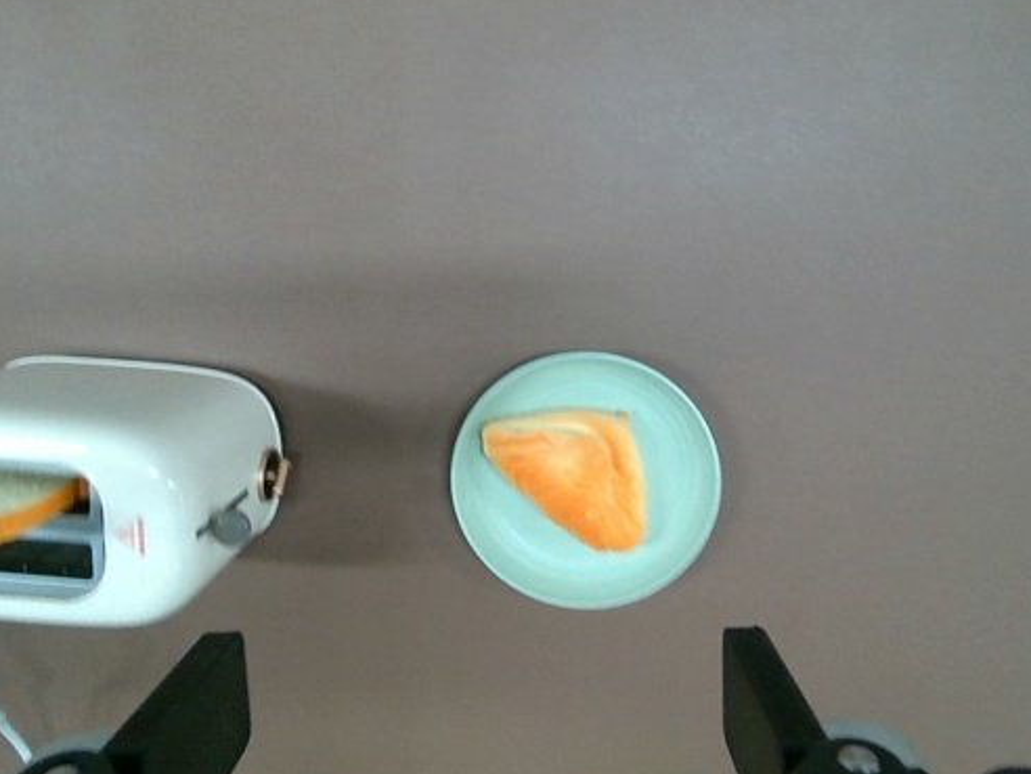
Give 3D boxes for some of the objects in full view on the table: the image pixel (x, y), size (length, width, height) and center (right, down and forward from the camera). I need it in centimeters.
light green plate: [518, 544]; [19.7, 19.4, 1.7]; [5.2, 7.2, 62.0] cm

